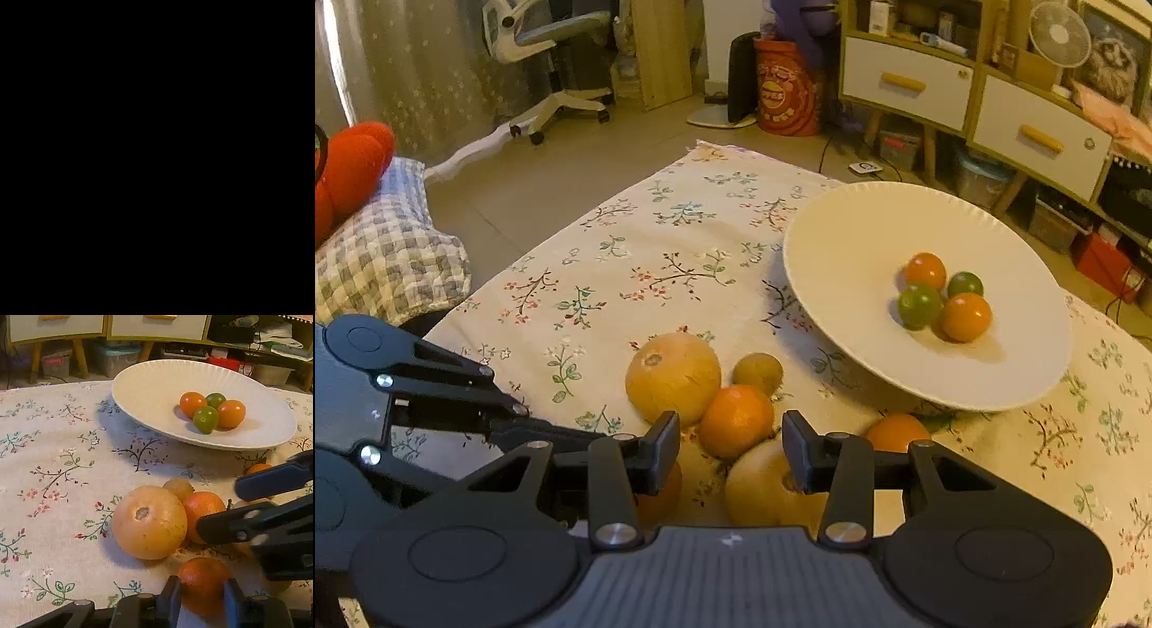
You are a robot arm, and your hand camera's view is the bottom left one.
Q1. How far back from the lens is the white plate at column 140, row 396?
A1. About 12.9 in.

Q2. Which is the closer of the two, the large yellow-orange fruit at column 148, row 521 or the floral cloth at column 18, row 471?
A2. The large yellow-orange fruit.

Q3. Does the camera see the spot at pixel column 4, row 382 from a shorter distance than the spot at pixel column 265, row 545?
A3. No.

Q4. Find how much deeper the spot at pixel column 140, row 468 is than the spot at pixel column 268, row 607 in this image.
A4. About 7.3 in.

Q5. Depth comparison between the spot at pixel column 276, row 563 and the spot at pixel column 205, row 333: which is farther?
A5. The spot at pixel column 205, row 333.

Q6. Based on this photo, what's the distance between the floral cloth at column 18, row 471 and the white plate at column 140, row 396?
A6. About 6.3 in.

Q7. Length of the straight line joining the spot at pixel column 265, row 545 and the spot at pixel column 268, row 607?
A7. About 0.9 in.

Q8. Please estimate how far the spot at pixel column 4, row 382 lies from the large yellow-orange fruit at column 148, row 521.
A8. About 48.8 in.

